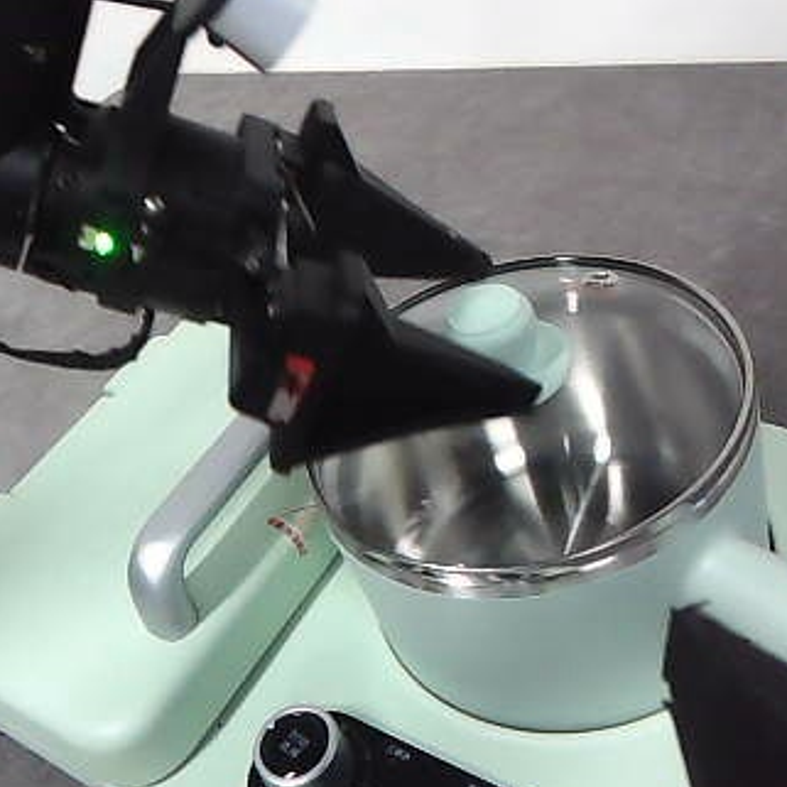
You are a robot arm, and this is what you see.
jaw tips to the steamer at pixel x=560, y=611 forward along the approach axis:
18.9 cm.
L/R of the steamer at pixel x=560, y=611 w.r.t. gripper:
Right.
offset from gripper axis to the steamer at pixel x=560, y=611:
Right by 8.5 cm; down by 11.7 cm.
